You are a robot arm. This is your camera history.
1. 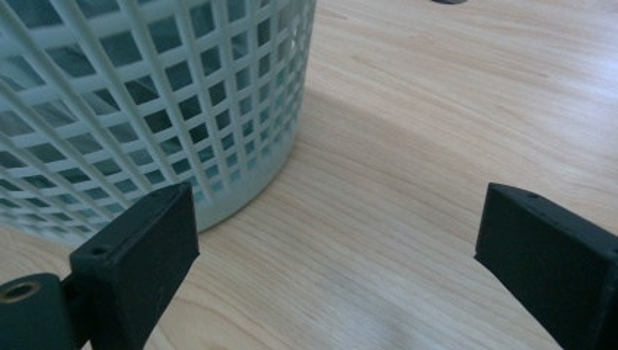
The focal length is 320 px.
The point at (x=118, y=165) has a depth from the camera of 12 cm.
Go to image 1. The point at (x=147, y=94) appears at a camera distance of 10 cm.
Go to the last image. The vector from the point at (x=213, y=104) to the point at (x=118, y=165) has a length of 4 cm.
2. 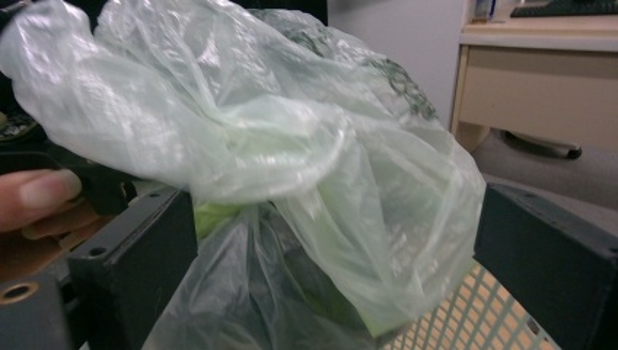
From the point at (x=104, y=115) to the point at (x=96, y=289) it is 9 cm.
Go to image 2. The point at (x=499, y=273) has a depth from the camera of 9 cm.
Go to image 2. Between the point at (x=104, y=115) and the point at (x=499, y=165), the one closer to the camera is the point at (x=104, y=115).
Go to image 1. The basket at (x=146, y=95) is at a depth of 10 cm.
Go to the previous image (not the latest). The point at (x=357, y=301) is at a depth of 15 cm.
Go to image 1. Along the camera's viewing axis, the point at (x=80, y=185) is 12 cm out.
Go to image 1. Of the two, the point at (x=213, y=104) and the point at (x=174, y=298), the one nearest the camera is the point at (x=213, y=104).
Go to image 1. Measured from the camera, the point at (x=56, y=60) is 9 cm away.
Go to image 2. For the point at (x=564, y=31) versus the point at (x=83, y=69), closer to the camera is the point at (x=83, y=69).
